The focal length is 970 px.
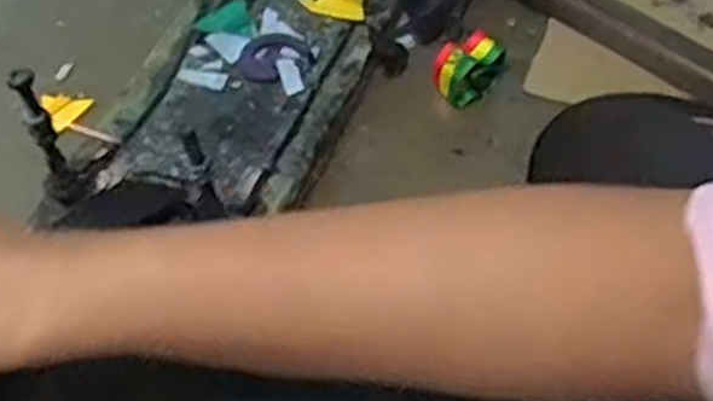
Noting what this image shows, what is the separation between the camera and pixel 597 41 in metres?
0.51

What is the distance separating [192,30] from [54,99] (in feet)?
0.26

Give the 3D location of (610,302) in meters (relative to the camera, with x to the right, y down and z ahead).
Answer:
(0.078, 0.031, 0.298)

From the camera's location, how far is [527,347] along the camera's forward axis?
12.05 inches

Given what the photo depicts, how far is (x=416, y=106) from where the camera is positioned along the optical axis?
19.78 inches

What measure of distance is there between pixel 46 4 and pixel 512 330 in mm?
371

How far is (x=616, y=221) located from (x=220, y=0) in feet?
0.95

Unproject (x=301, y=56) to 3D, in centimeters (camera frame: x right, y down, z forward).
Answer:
(-2.8, -7.4, 49.3)

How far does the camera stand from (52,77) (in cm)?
52.0

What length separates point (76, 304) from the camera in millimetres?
288

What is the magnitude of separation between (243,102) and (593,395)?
9.44 inches

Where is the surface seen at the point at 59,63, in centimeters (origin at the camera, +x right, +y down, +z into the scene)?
(-16.2, -7.5, 52.7)

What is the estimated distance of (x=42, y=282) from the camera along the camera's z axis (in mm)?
288

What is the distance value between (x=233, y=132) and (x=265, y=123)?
16 millimetres

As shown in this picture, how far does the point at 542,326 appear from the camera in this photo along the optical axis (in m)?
0.30

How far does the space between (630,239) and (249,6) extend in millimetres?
288

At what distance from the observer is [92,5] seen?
0.56 metres

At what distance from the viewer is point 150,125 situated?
47.5 cm
